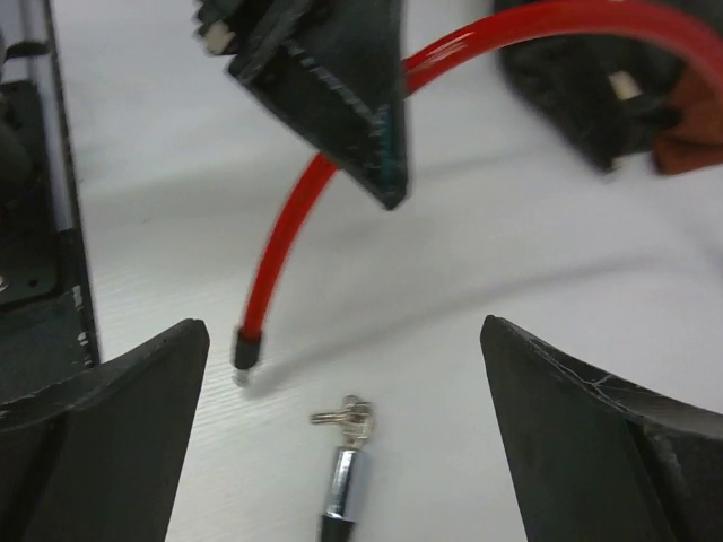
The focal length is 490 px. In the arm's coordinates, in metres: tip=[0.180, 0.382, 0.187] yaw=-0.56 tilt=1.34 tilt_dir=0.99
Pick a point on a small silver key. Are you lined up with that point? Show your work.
Small silver key: pixel (347, 416)
Going straight down, the gripper lands at: (318, 422)
Offset right in the image ≈ 0.019 m
Offset up in the image ≈ 0.004 m
Image right, in the arm's axes = (cos(yaw), sin(yaw)) = (cos(-0.56), sin(-0.56)) = (0.847, -0.531)
Image up, in the arm's axes = (-sin(yaw), cos(yaw)) = (0.531, 0.847)
Move = offset right × image right + offset up × image up = 0.019 × (0.847, -0.531) + 0.004 × (0.531, 0.847) = (0.018, -0.007) m
Target = tip + move = (0.180, 0.382) + (0.018, -0.007) = (0.198, 0.375) m
Length of the move = √(0.018² + (-0.007)²) = 0.019 m
Lined up (within 0.02 m)? 0.019 < 0.02, so yes
